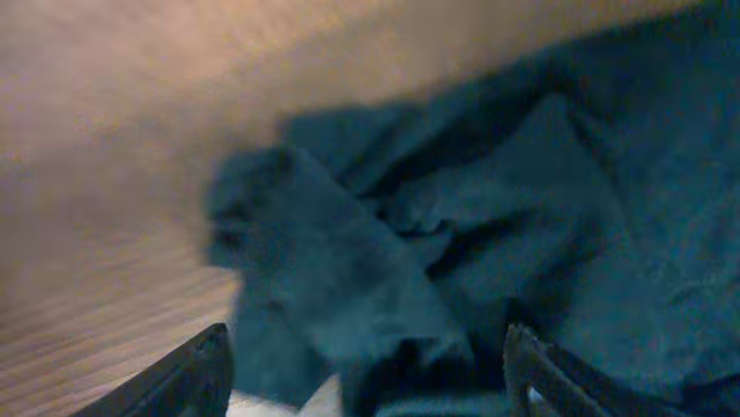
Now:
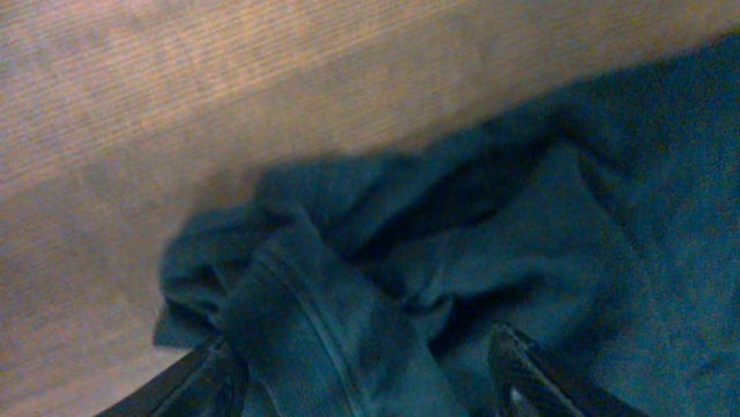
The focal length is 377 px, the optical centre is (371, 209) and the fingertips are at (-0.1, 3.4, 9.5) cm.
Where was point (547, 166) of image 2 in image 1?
[538, 114]
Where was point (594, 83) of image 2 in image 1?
[586, 42]
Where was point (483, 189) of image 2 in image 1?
[483, 133]
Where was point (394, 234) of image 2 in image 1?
[401, 172]
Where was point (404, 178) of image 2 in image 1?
[412, 125]
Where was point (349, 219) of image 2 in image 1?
[364, 158]
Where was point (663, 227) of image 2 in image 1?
[643, 172]
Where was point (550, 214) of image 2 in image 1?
[539, 156]
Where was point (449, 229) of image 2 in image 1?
[450, 168]
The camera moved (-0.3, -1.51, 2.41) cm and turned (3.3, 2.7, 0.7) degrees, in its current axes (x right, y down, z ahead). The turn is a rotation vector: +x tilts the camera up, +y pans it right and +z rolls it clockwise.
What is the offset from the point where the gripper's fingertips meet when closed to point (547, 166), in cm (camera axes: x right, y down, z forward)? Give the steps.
Match in image 1: (538, 114)
Lens distortion: small
With the camera's turn undone = (538, 114) rotated by (-3.3, -2.7, -0.7) degrees = (514, 137)
Shift in x = 514 - 547 = -33 px
Pixels from centre = 514 - 371 = 143 px
Depth = (focal length × move right - pixels from centre × move ahead) / shift = (377 × (-0.3) - 143 × 2.41) / (-33) = (-113.1 - 344.63) / (-33) = -457.73 / (-33) = 13.9 cm
Right of the camera = (x - centre x) × depth / focal length = (547 - 371) × 13.9 / 377 = 6.5 cm
Down from the camera = (y - centre y) × depth / focal length = (166 - 209) × 13.9 / 377 = -1.6 cm
Offset = (right, down, depth) - fingertips = (6.5, -1.6, 13.9) - (-0.1, 3.4, 9.5) = (6.6, -5.0, 4.4) cm
Would the fingertips close on that exact spot? no
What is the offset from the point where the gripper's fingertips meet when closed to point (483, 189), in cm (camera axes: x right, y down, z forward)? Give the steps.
Match in image 1: (483, 133)
Lens distortion: small
With the camera's turn undone = (483, 133) rotated by (-3.3, -2.7, -0.7) degrees = (462, 155)
Shift in y = 155 - 189 = -34 px
Pixels from centre = 155 - 209 = -54 px
Depth = (focal length × move down - pixels from centre × move ahead) / shift = (377 × (-1.51) - (-54) × 2.41) / (-34) = (-569.27 - (-130.14)) / (-34) = -439.13 / (-34) = 12.9 cm
Right of the camera = (x - centre x) × depth / focal length = (483 - 371) × 12.9 / 377 = 3.8 cm
Down from the camera = (y - centre y) × depth / focal length = (189 - 209) × 12.9 / 377 = -0.7 cm
Offset = (right, down, depth) - fingertips = (3.8, -0.7, 12.9) - (-0.1, 3.4, 9.5) = (3.9, -4.1, 3.4) cm
Would the fingertips close on that exact spot? no
